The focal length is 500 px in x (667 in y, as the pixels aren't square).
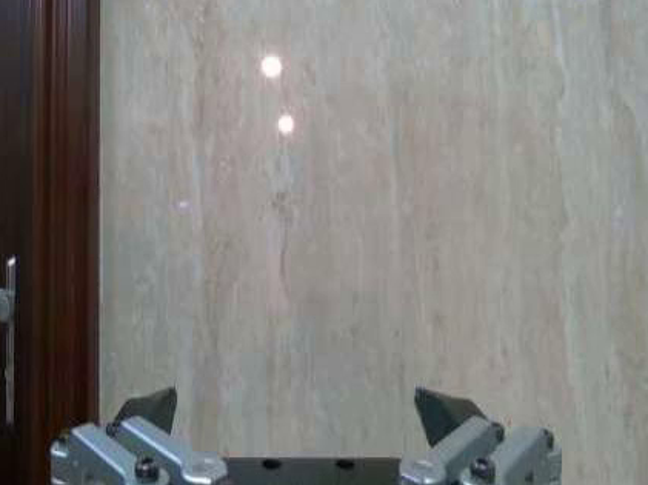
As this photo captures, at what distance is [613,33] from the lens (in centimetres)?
41.0

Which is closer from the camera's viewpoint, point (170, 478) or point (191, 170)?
point (170, 478)

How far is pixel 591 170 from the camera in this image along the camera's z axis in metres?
0.403

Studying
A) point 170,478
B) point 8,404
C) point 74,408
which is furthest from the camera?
point 8,404

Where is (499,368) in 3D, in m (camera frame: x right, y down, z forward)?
(0.131, 0.072, 0.395)

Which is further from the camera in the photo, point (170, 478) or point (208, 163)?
point (208, 163)

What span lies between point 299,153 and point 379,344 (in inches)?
5.14

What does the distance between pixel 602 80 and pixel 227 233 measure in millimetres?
305

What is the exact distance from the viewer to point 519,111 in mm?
407

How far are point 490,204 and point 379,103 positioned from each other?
0.104 meters

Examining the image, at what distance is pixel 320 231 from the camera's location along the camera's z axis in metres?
0.404

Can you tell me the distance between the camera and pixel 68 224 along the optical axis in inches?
15.03

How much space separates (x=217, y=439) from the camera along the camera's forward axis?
394 mm

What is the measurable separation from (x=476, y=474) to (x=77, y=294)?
335mm

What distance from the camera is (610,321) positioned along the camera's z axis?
396 millimetres

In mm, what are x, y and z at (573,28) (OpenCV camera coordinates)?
(193, -125, 411)

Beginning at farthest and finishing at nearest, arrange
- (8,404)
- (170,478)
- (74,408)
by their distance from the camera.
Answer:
1. (8,404)
2. (74,408)
3. (170,478)

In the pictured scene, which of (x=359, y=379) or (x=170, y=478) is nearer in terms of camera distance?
(x=170, y=478)

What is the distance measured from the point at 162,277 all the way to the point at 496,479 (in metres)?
0.321

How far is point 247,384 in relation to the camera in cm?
39.7

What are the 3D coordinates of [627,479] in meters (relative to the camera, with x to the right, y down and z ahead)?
(0.219, 0.130, 0.389)

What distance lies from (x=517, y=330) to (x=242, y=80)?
0.861 feet

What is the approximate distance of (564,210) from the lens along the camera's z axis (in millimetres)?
402
